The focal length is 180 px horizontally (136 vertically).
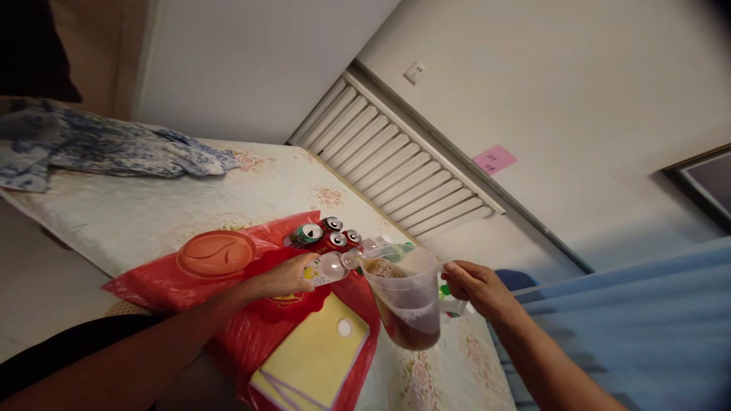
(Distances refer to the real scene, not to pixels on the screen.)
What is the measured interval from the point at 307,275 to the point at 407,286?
7.32 inches

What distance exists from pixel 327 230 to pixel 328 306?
0.222 metres

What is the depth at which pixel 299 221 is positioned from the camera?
0.564 meters

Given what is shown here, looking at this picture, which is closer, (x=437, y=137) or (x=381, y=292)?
(x=381, y=292)

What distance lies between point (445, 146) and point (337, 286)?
0.908 metres

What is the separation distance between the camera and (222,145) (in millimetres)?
608

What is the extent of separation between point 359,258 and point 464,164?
83.9cm

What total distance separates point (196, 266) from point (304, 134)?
1057 millimetres

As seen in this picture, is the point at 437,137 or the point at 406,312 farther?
the point at 437,137

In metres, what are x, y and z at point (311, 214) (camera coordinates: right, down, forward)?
(-0.175, 0.037, 0.606)

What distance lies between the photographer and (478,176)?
0.909 meters

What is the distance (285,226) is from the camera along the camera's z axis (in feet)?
1.719

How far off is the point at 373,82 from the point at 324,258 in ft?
3.434

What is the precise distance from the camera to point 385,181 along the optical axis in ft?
3.511

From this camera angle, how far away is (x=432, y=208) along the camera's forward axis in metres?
1.059

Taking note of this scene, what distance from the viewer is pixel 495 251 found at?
3.538ft

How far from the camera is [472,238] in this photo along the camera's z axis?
1090 mm

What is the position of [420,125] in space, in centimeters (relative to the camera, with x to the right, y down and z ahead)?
(27.7, -52.4, 90.3)

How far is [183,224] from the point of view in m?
0.364

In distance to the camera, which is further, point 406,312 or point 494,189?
point 494,189

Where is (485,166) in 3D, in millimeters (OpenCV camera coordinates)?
(608, -260, 921)
